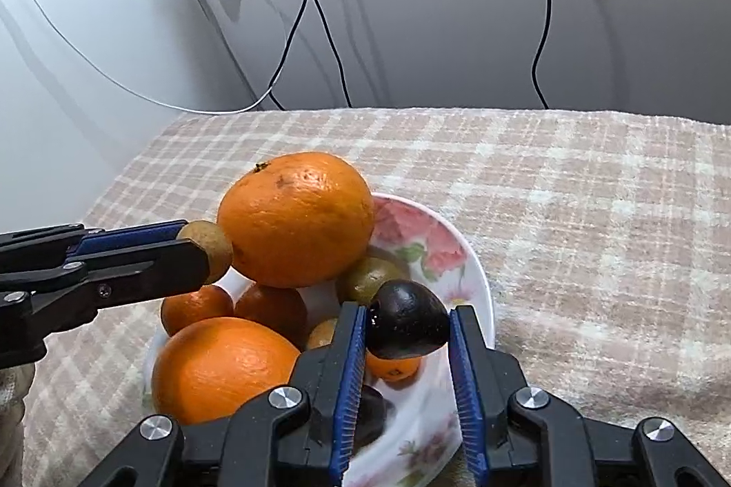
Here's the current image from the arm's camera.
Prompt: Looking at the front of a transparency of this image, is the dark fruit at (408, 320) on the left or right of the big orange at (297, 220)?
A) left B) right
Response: B) right

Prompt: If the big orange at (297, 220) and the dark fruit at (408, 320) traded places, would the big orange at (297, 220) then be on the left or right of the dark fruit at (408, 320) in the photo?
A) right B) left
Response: A) right

